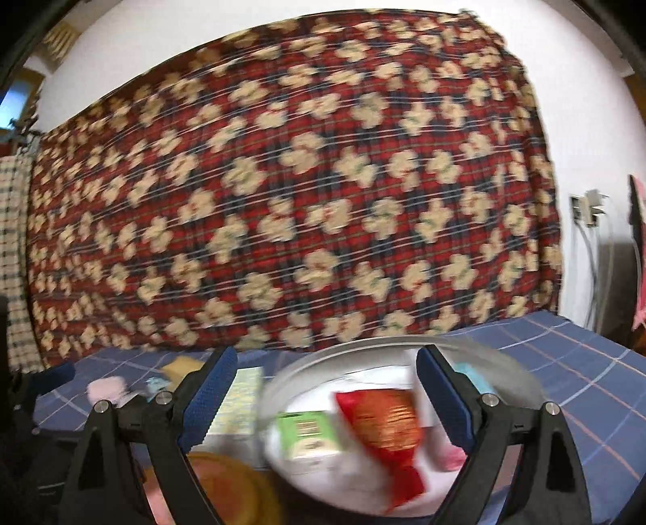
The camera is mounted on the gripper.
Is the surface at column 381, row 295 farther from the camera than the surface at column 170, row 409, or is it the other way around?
the surface at column 381, row 295
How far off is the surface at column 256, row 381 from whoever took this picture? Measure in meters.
0.263 m
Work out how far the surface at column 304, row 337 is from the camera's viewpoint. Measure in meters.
0.468 m
